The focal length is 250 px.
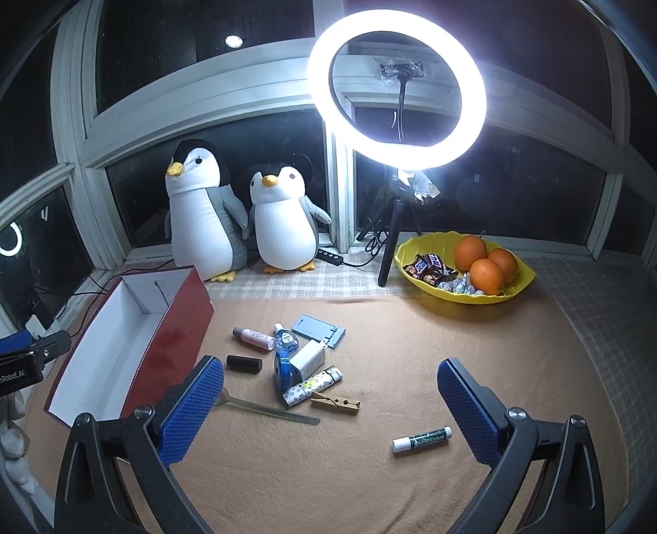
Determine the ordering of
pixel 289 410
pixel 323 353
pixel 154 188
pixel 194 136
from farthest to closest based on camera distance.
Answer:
pixel 154 188 > pixel 194 136 > pixel 323 353 > pixel 289 410

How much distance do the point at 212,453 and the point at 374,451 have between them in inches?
7.65

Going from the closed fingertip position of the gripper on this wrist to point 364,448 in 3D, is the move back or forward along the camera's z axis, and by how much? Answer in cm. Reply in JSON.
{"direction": "forward", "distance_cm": 11.5}

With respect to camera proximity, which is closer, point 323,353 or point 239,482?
point 239,482

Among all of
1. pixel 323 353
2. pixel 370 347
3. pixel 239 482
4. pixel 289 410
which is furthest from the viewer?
pixel 370 347

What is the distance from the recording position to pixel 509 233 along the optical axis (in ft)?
1.856

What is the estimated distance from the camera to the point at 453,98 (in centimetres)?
33.1

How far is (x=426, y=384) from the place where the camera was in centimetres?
30.4

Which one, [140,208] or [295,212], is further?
[140,208]

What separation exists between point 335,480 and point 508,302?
0.429 meters

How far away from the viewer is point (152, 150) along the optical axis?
452 millimetres

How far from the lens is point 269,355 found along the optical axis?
357 mm

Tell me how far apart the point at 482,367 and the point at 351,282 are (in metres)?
0.280

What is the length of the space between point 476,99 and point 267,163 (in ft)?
1.406

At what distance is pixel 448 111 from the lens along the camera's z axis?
36.5 cm

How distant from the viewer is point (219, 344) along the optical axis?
37.3 cm

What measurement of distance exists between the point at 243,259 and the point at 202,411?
0.464 metres

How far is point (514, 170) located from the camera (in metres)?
0.456

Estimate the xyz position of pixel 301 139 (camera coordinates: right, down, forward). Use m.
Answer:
(-0.060, -0.301, 0.463)

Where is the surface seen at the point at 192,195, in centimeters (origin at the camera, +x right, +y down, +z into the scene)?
(-26.2, -17.1, 41.1)

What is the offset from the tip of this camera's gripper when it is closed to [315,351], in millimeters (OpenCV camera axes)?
(-19, 49, 191)

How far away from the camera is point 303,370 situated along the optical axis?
12.06 inches

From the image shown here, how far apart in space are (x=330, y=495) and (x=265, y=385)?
0.170m

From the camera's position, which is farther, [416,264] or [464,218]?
[464,218]

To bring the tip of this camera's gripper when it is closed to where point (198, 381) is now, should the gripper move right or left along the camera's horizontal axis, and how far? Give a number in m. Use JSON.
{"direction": "left", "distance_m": 0.053}

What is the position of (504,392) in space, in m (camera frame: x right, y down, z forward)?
(0.245, 0.151, 0.271)

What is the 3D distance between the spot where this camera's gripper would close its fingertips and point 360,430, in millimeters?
194
